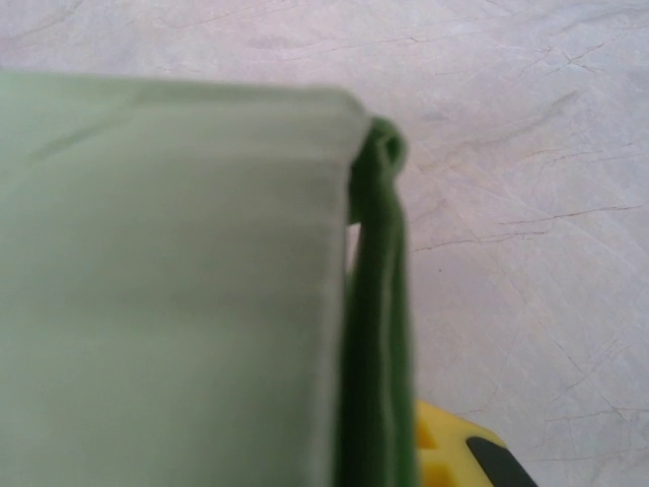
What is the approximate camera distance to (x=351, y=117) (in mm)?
223

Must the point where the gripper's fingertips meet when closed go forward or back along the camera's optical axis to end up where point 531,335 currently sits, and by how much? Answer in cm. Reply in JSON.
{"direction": "forward", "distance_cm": 7.2}

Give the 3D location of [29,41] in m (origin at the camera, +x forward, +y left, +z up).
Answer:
(0.295, 0.216, 0.152)

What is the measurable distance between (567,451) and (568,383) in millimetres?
25

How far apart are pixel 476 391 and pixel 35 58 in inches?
13.95

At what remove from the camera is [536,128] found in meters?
0.204

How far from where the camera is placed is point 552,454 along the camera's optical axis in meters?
0.147

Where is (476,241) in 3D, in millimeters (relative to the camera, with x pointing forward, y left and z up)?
(184, -72, 1)

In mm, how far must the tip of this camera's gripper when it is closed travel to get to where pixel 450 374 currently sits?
89

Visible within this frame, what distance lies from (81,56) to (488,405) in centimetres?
33.0

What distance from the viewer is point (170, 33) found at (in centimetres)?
27.5

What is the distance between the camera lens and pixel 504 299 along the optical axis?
0.172 m

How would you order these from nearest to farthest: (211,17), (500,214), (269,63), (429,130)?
(500,214) < (429,130) < (269,63) < (211,17)

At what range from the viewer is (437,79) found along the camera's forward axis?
0.742 ft

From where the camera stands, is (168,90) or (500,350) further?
(168,90)

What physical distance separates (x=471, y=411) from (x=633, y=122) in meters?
0.166

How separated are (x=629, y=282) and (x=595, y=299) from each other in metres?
0.016

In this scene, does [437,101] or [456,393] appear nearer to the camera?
[456,393]

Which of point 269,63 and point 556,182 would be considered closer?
point 556,182

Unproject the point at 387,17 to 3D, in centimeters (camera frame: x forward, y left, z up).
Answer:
(25.2, -4.3, 14.5)

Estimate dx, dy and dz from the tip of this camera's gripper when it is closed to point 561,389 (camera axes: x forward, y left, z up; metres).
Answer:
(0.062, -0.093, -0.022)

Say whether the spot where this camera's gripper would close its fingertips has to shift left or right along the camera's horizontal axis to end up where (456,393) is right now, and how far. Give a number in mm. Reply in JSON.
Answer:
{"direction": "right", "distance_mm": 54}

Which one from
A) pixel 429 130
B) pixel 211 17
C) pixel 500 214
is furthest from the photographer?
pixel 211 17

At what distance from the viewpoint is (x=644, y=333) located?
159 mm

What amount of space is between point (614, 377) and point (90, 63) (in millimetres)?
349

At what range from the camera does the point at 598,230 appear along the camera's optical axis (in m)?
0.178

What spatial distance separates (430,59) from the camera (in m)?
0.233
